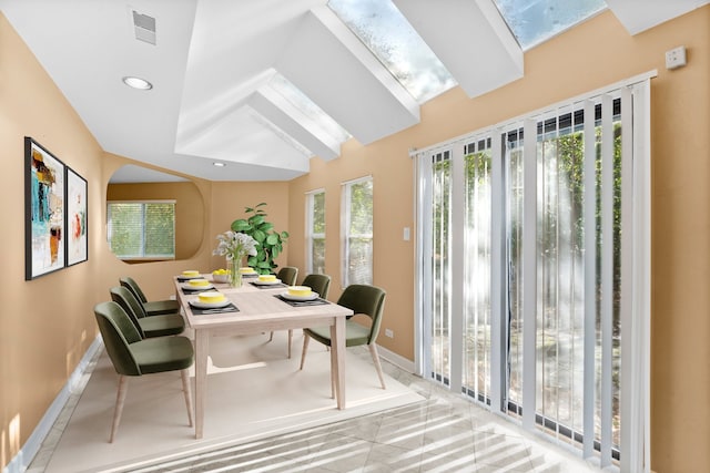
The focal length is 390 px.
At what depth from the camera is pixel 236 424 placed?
2.46 m

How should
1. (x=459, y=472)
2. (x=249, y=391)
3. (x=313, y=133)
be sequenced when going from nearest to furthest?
(x=459, y=472)
(x=249, y=391)
(x=313, y=133)

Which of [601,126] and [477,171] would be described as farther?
[477,171]

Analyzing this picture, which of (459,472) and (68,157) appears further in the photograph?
(68,157)

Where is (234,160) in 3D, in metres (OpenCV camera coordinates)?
(-1.63, -1.04, 5.29)

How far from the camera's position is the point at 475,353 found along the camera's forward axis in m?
2.86

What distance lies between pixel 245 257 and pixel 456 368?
4.60 meters

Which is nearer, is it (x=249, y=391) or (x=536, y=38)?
(x=536, y=38)

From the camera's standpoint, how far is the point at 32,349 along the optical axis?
2229mm

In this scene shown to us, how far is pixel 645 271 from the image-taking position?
1846 mm

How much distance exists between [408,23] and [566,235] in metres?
1.81

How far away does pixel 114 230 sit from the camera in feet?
23.7

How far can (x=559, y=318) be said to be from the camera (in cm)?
224

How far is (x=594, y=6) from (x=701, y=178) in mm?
1096

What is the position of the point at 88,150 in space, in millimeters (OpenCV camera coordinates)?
(-2598, -843, 3801)

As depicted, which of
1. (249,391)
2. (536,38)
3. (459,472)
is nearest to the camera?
(459,472)

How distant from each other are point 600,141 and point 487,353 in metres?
1.56

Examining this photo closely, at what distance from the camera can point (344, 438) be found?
2.34m

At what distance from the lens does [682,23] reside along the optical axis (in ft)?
5.81

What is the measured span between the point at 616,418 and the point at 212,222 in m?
6.06

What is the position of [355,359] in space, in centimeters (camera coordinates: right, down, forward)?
(1, 118, 376)

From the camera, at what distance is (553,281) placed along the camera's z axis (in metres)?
2.28

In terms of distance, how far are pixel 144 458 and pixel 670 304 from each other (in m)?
2.75
